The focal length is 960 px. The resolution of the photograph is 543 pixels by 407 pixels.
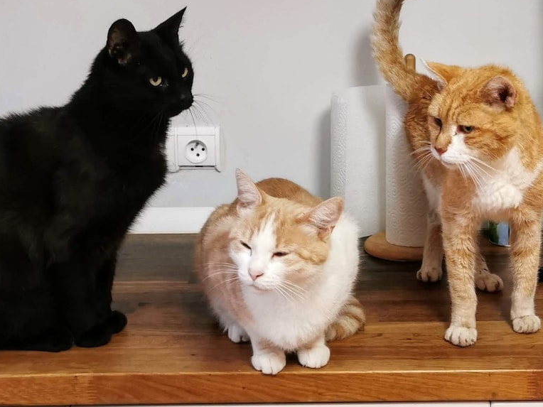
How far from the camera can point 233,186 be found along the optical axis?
5.95ft

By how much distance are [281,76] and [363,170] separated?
0.79 feet

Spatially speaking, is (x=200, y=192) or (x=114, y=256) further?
(x=200, y=192)

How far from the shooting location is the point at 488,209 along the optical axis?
1.30 m

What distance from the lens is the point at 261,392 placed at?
1253mm

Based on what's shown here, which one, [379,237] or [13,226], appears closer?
[13,226]

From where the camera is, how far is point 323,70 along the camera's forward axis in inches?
68.1

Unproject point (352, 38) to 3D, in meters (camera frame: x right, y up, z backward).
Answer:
(0.15, 0.30, -1.71)

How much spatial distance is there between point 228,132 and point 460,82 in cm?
62

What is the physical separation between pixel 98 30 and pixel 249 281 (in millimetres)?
732

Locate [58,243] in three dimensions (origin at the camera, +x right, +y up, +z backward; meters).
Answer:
(-0.28, -0.05, -1.30)

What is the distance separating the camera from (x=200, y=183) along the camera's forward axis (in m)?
1.81

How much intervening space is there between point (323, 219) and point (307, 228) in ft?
0.08

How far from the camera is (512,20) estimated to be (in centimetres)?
167

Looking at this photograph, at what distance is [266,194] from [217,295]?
162 mm

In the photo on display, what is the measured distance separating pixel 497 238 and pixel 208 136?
0.56 m

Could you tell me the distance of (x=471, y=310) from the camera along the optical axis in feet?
4.32

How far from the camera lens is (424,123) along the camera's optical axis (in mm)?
1362

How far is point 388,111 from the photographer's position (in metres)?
1.57

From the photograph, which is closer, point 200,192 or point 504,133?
point 504,133

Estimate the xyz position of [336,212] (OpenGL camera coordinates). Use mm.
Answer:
(82, -11, -1204)
